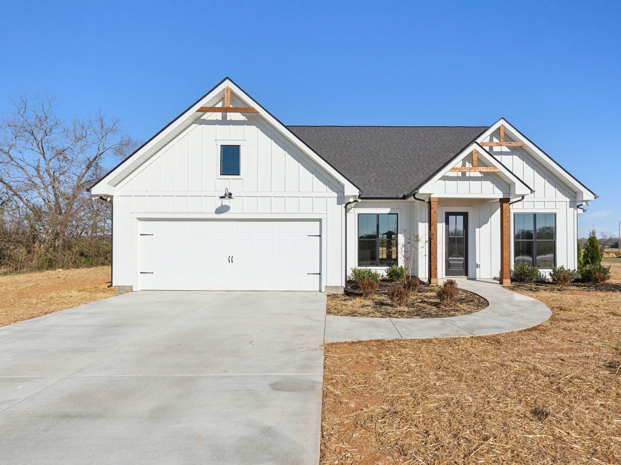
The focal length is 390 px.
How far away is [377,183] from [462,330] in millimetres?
8757

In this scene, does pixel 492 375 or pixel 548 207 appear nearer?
pixel 492 375

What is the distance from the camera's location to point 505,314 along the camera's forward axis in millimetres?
8537

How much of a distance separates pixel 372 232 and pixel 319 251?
3.36m

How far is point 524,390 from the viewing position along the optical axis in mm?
4379

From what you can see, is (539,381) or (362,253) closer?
(539,381)

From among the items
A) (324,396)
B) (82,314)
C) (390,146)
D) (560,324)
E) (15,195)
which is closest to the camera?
(324,396)

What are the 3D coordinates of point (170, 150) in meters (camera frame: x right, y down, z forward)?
(-4.29, -2.53, 12.14)

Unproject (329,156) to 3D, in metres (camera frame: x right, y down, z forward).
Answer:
(0.86, -3.30, 16.73)

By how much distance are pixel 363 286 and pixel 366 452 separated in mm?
8046

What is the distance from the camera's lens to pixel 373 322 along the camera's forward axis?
796cm

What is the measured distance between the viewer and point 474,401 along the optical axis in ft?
13.4

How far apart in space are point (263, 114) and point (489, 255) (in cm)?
986

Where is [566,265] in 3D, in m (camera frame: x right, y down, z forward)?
(9.84, 1.26, 14.48)

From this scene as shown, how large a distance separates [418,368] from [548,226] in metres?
12.4

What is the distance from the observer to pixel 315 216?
472 inches

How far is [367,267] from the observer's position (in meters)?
14.3

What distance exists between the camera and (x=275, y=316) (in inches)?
336

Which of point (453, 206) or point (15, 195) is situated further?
point (15, 195)

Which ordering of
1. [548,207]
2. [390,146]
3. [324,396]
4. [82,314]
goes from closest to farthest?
[324,396] → [82,314] → [548,207] → [390,146]

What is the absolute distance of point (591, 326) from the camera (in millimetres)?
7538

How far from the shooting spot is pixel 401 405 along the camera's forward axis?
13.2 ft

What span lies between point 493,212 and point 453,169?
3.31 m
